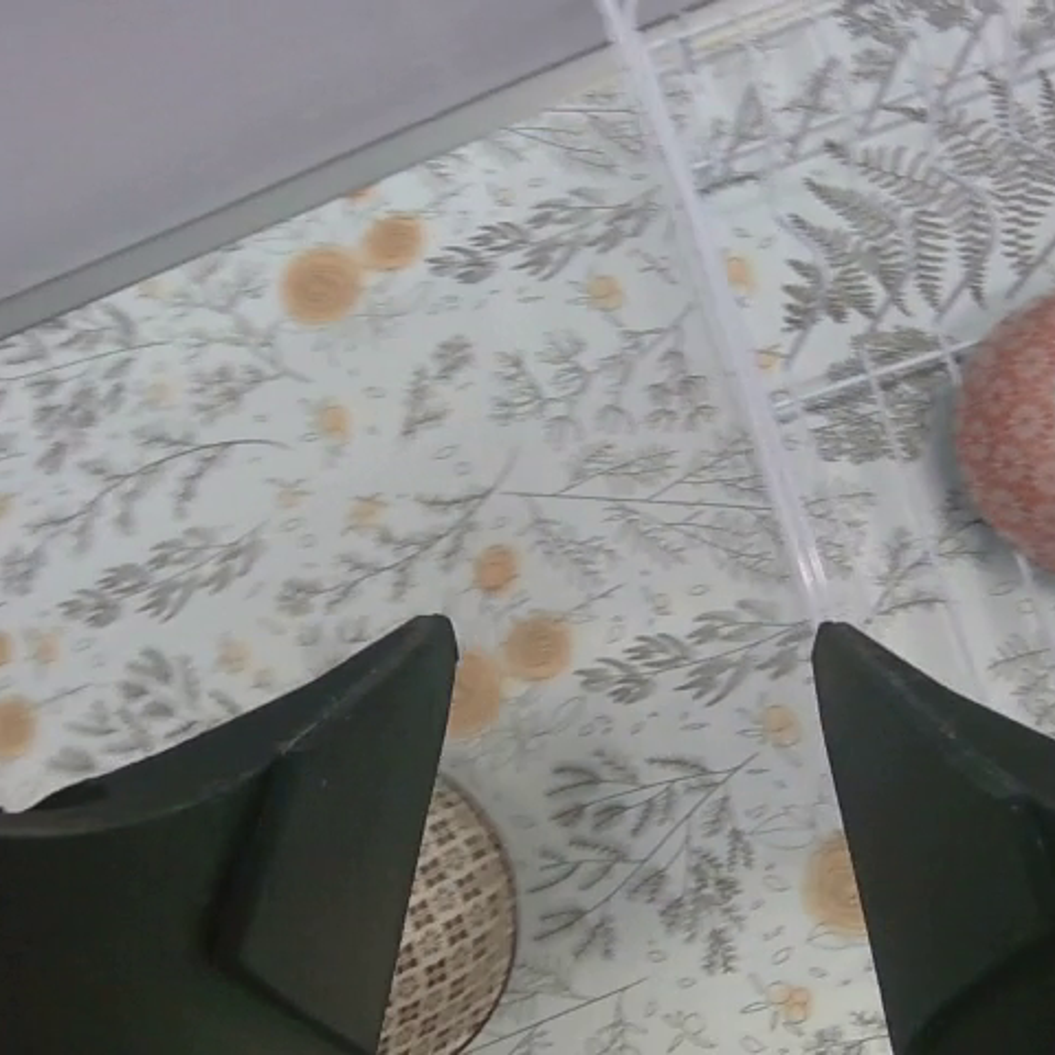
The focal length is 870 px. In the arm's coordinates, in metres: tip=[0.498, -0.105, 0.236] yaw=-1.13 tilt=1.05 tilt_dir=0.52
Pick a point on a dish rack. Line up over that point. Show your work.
Dish rack: at (928, 163)
Going straight down, the gripper lands at: (702, 665)
Error right in the picture ≈ 0.101 m
Error up in the picture ≈ 0.216 m
Picture right, in the arm's axes = (cos(yaw), sin(yaw)) = (cos(-1.13), sin(-1.13)) = (0.427, -0.904)
Picture up, in the arm's axes = (-sin(yaw), cos(yaw)) = (0.904, 0.427)
Move = error right × picture right + error up × picture up = 0.101 × (0.427, -0.904) + 0.216 × (0.904, 0.427) = (0.238, 0.001) m
Target = tip + move = (0.498, -0.105) + (0.238, 0.001) = (0.736, -0.104) m
Distance to move = √(0.238² + 0.001²) = 0.238 m
Lined up before the move (within 0.02 m)? 0.238 ≥ 0.02, so no
